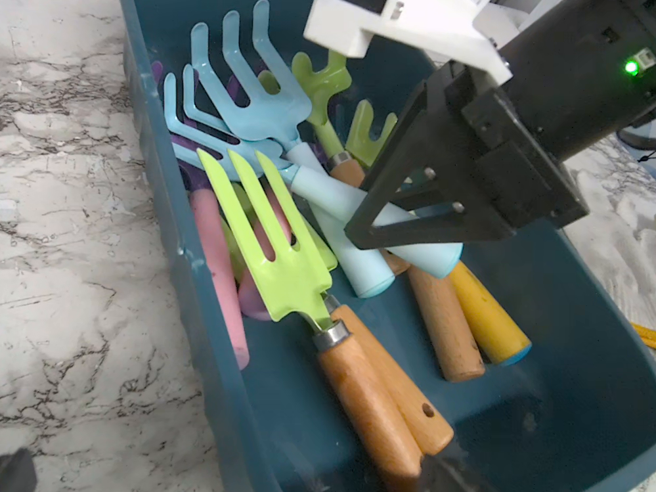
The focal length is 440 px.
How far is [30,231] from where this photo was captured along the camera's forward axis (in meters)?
0.202

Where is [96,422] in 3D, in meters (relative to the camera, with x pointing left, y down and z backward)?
(0.101, 0.073, -0.179)

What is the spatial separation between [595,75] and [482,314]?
15.5cm

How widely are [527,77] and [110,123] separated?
0.230 m

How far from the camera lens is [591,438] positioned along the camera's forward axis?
27.3 centimetres

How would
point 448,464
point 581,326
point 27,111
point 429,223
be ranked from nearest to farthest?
1. point 448,464
2. point 429,223
3. point 27,111
4. point 581,326

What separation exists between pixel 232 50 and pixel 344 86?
0.296 feet

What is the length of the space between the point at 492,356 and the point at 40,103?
318mm

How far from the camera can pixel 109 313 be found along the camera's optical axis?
0.204 m

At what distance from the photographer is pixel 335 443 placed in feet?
0.759

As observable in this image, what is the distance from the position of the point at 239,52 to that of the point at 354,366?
237 millimetres

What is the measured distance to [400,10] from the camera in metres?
0.178

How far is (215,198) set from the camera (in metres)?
0.236

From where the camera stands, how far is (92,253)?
0.704 feet

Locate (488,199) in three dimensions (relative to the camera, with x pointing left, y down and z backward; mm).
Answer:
(-62, -18, -200)

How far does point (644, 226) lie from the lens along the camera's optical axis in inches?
22.13

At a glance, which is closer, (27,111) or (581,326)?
(27,111)

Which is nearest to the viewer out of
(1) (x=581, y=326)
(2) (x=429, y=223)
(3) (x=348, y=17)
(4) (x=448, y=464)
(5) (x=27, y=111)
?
(4) (x=448, y=464)

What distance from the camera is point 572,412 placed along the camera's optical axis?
293mm

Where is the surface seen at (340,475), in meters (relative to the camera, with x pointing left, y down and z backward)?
(-0.003, 0.102, -0.224)

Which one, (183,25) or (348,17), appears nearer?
(348,17)

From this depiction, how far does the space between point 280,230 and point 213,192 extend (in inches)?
1.73
